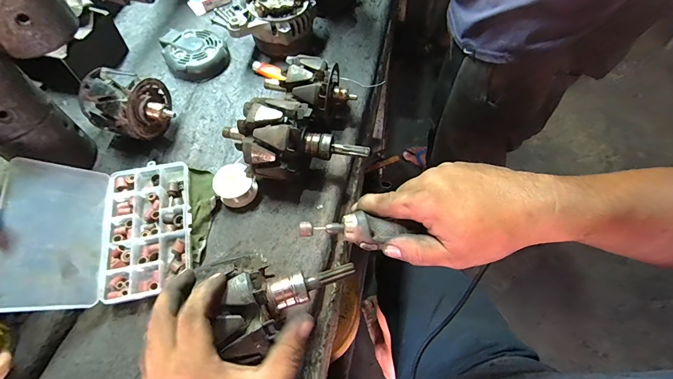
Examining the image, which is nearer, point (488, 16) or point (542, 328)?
point (488, 16)

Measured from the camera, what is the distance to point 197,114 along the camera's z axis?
533 millimetres

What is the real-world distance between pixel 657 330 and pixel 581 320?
0.605ft

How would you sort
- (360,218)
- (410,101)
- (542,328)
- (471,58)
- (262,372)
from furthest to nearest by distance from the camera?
1. (410,101)
2. (542,328)
3. (471,58)
4. (360,218)
5. (262,372)

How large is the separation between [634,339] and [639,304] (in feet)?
0.376

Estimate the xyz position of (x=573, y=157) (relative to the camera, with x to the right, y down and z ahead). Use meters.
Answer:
(1.027, -0.137, 1.440)

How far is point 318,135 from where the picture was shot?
43.4cm

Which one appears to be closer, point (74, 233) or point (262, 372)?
point (262, 372)

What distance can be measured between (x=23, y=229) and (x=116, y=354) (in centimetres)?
16.9

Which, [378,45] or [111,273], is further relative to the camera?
[378,45]

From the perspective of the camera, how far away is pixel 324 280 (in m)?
0.349

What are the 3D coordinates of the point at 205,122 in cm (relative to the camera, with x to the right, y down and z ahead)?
(-20.8, -10.6, 52.6)

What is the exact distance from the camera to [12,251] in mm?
348

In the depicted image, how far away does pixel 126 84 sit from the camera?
44.1cm

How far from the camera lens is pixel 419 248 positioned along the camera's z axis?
288mm

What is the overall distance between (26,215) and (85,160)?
0.123m

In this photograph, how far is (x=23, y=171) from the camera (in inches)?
15.07

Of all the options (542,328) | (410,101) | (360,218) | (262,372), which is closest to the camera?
(262,372)

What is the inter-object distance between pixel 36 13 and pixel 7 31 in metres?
0.036

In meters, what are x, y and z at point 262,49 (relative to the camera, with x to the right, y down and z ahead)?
(-0.134, -0.254, 0.603)

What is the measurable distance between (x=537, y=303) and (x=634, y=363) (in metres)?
0.294

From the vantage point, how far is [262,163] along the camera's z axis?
41.8cm

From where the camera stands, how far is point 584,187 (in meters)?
0.279
